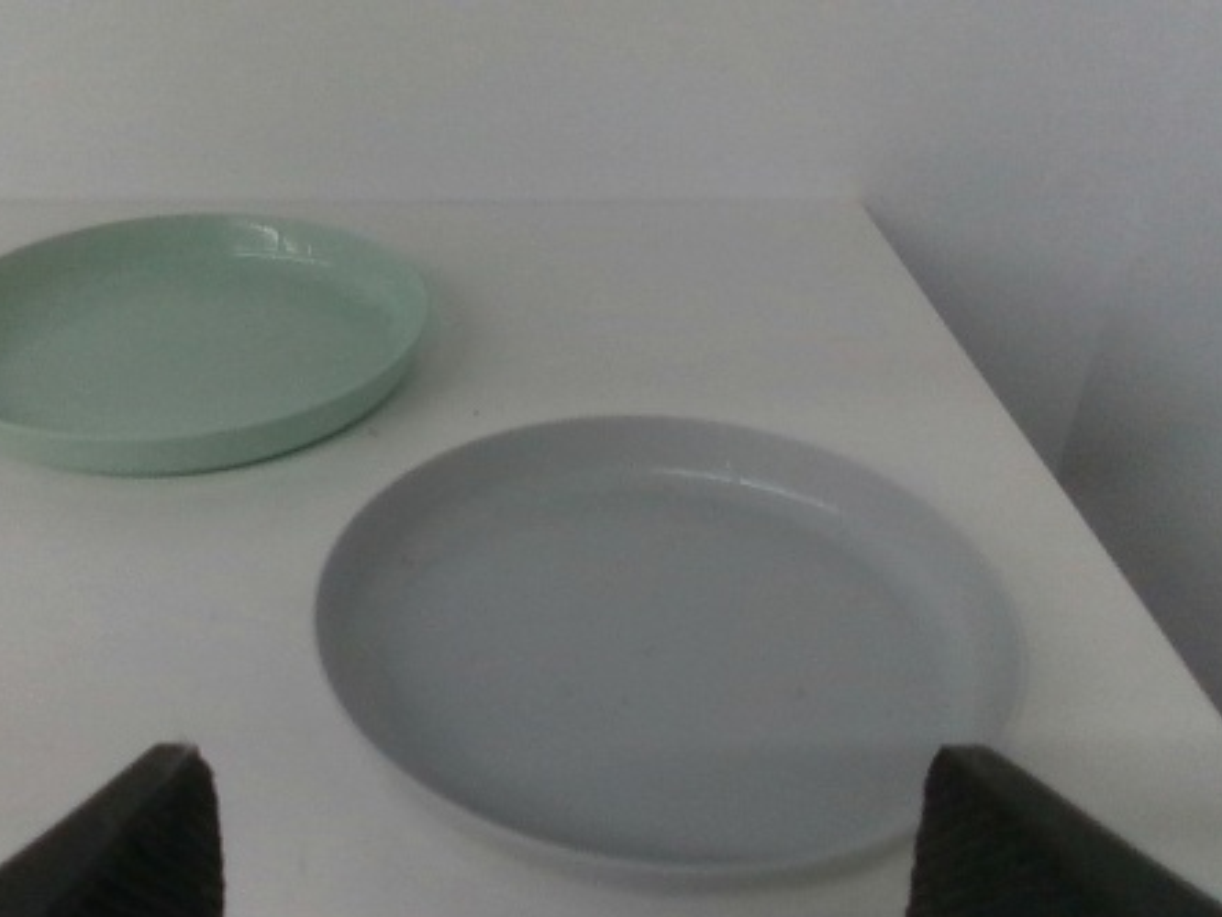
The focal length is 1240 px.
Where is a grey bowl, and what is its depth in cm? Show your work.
Location: (661, 634)
Endpoints: (325, 573), (1008, 709)
Apparent size = √((1008 − 325)² + (709 − 573)²) = 696 px
Actual size ≈ 18.5 cm
Depth = focal length × actual size ÷ apparent size = 1240 × 18.5 ÷ 696 = 33.0 cm
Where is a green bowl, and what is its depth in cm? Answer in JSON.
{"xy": [172, 340], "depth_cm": 49.3}
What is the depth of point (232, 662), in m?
0.339
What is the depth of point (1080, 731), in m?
0.319
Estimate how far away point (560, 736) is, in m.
0.316
